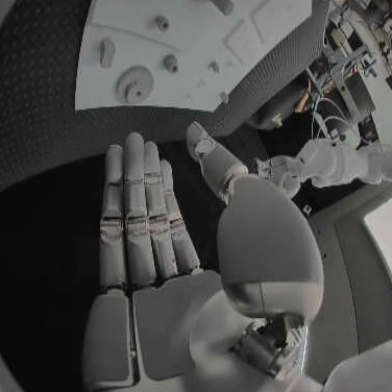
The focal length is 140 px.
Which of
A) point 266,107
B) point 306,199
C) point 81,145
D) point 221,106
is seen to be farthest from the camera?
point 306,199

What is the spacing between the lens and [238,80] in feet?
1.105

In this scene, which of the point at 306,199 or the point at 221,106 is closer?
the point at 221,106

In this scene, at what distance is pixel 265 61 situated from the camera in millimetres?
306

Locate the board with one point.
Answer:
(198,4)

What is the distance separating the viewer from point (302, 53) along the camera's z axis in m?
0.324

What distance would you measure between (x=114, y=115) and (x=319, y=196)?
124.00 inches

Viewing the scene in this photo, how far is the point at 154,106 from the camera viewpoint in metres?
0.270

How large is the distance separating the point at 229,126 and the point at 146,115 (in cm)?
49.6

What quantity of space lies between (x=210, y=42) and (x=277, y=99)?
1265mm

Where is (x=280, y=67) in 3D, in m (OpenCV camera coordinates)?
(0.299, -0.373, 0.365)

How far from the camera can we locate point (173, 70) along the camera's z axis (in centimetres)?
18.8

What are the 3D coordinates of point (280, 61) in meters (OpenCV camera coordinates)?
(0.285, -0.366, 0.336)

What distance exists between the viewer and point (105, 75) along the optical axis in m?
0.143

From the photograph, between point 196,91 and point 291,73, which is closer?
point 196,91

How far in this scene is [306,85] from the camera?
870 mm

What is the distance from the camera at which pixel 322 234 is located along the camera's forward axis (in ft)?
6.031

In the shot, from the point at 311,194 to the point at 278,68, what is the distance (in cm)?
274.5
